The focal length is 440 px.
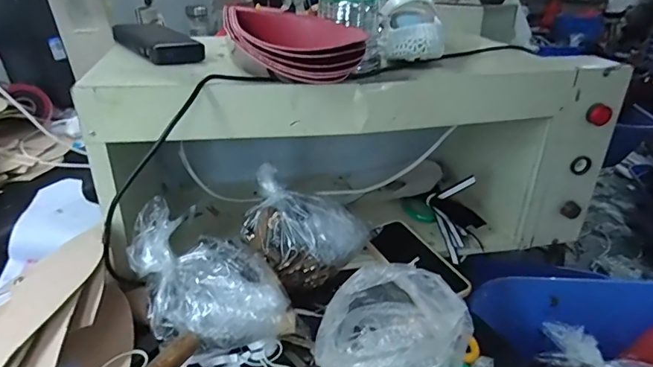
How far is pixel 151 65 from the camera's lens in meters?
0.56

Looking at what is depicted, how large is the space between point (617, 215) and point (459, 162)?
179.7cm

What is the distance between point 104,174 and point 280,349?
0.28 meters

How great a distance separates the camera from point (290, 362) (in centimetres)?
48.1

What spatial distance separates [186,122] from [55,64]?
2.151 ft

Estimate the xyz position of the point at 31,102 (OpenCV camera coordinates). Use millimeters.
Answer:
(-591, -163, 894)

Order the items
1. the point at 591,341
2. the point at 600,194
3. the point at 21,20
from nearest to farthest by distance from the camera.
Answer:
the point at 591,341
the point at 21,20
the point at 600,194

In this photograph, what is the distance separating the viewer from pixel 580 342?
24.66 inches

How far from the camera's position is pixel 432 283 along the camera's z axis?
15.84 inches

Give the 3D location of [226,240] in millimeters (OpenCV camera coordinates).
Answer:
(-118, 68, 525)

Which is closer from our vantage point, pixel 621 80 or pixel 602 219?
pixel 621 80

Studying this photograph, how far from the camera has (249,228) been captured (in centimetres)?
57.2

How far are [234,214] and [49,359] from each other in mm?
383

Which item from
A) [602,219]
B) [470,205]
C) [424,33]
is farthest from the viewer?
[602,219]

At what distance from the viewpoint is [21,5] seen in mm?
890

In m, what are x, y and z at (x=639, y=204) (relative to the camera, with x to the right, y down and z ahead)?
(1.516, 0.101, 2.136)

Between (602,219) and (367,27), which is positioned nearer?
(367,27)

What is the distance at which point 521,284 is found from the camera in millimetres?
767

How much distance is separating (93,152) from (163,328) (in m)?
0.20

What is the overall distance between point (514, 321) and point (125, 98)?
0.68 meters

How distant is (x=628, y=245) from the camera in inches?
73.76

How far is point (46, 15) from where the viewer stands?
0.93 metres

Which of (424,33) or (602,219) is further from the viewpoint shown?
(602,219)
